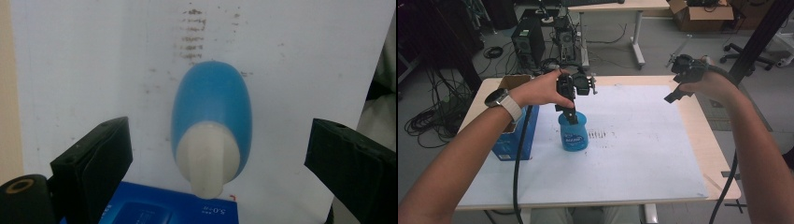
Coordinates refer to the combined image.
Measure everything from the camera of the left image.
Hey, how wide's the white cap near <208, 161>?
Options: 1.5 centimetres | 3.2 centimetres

3.2 centimetres

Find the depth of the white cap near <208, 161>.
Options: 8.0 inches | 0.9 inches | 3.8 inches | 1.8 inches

3.8 inches

